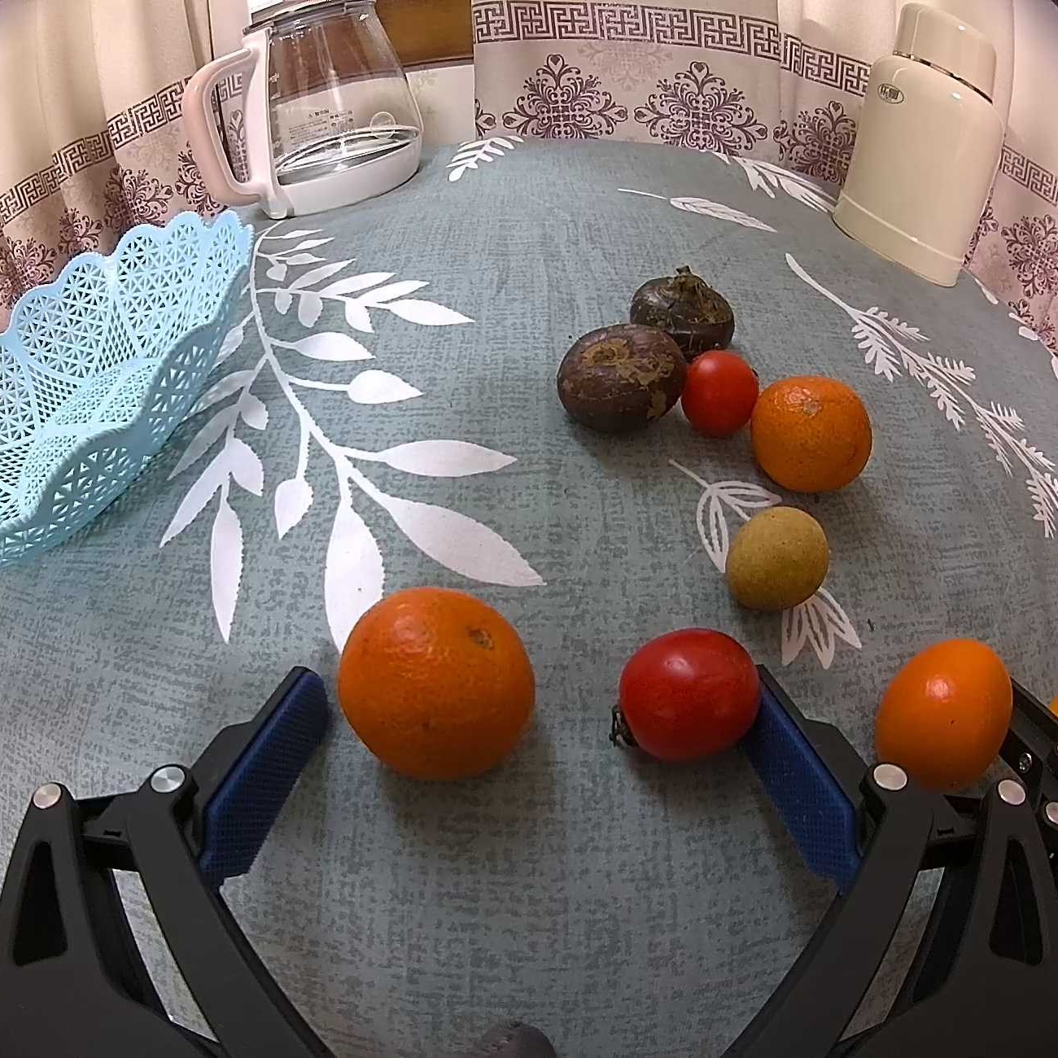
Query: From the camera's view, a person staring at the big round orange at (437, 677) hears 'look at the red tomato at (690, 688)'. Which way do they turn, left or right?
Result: Right
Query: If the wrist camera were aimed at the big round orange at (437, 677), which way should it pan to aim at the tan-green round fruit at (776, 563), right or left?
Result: Right
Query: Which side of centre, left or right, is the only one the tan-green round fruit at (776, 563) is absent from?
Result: Left
